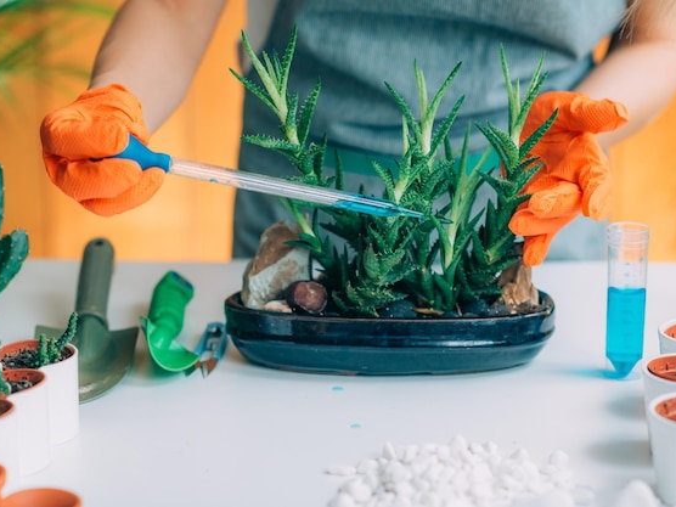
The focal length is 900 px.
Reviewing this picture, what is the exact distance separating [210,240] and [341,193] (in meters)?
2.25

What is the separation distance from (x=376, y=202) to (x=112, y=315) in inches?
16.7

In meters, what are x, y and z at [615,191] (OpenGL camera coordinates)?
(0.85, 0.19, -2.75)

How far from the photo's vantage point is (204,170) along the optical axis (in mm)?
823

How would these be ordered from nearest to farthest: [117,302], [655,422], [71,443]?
[655,422] → [71,443] → [117,302]

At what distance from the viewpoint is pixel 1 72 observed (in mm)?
1928

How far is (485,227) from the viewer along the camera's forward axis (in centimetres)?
92

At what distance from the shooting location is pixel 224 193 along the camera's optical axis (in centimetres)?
306

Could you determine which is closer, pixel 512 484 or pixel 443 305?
pixel 512 484

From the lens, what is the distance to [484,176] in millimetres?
901

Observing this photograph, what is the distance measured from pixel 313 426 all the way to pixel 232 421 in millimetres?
73

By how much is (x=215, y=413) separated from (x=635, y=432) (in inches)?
14.7

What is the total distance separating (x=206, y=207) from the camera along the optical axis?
3.04 m

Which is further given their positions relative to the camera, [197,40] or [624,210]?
[624,210]

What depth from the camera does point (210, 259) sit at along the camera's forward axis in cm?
308

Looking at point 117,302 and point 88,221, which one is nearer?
point 117,302

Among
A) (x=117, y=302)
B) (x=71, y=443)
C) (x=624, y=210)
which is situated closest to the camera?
(x=71, y=443)

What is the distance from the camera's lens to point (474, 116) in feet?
4.20

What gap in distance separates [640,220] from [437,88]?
66.7 inches

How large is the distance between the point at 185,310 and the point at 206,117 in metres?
1.86

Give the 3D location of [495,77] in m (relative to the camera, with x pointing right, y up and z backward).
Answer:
(0.22, 0.24, -1.25)

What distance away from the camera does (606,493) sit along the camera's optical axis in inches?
26.5

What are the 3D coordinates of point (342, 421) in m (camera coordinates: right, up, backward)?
(0.00, -0.15, -0.81)
